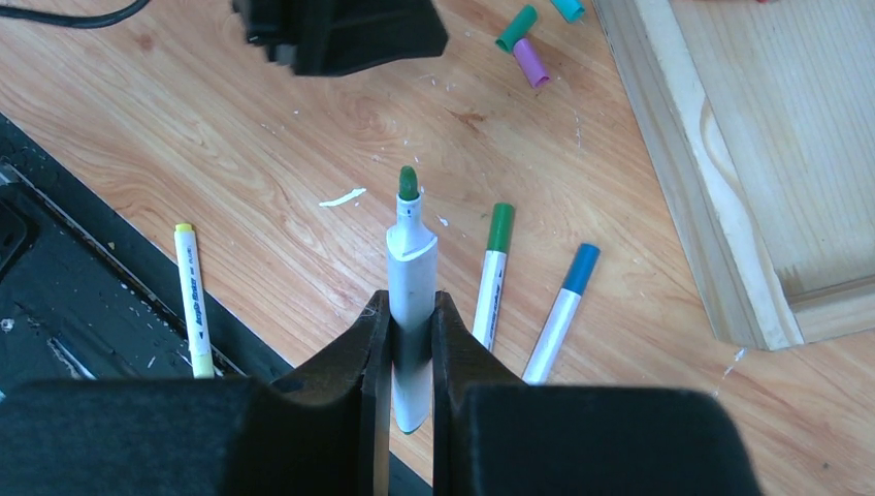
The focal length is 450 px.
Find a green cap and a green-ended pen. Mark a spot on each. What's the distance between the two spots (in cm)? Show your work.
Green cap: pixel (503, 211), depth ≈ 27.5 cm
Green-ended pen: pixel (411, 242), depth ≈ 10.3 cm
Gap in the image plane ≈ 5.2 cm
Depth gap = 27.5 − 10.3 = 17.2 cm
Straight-line distance = √(gap in the image plane² + depth gap²) = √(5.2² + 17.2²) = 18.0 cm
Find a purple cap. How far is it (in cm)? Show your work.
Pixel: (532, 67)
Opposite edges: (518, 42), (542, 84)
Apparent size = √((542 − 518)² + (84 − 42)²) = 48 px
Physical size ≈ 3.2 cm
Depth = focal length × physical size ÷ apparent size = 450 × 3.2 ÷ 48 = 30.0 cm
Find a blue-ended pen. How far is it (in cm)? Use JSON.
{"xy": [542, 359], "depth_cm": 26.2}
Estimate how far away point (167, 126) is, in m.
0.330
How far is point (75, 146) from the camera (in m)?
0.341
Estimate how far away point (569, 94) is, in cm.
28.5
